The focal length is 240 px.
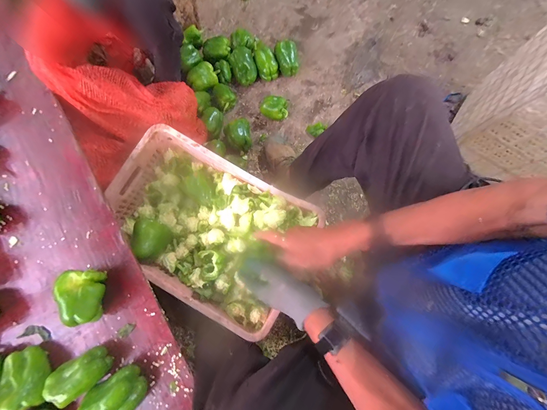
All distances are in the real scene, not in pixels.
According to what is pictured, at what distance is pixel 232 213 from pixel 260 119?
0.51 m

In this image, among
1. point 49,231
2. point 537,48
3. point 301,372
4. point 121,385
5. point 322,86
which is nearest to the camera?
point 301,372

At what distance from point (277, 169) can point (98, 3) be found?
0.64 metres

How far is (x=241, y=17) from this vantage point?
3.599 feet

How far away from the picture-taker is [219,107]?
0.98 meters

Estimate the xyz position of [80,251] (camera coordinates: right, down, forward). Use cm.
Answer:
(-40.6, 9.8, 51.5)

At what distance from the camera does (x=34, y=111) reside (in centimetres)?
58.4

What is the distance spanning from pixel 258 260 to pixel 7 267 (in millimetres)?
538

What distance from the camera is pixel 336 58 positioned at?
103.3 cm

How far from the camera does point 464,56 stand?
40.37 inches

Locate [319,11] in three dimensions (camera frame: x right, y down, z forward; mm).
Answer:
(207, -864, 1094)

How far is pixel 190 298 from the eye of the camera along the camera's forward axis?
1.890 feet

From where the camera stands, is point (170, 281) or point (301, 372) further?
point (170, 281)

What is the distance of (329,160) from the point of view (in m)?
0.62

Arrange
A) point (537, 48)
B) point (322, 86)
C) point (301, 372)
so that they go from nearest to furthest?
point (301, 372)
point (537, 48)
point (322, 86)

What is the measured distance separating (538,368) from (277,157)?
75.1 centimetres

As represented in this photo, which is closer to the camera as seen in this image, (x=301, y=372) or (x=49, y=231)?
(x=301, y=372)

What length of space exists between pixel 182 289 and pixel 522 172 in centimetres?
102.7

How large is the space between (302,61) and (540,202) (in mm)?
995

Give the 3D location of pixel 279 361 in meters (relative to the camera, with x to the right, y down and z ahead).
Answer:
(0.010, 0.257, 0.401)

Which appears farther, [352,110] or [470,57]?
[470,57]

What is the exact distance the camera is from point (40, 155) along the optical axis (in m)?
0.56

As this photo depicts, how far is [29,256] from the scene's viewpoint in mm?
516
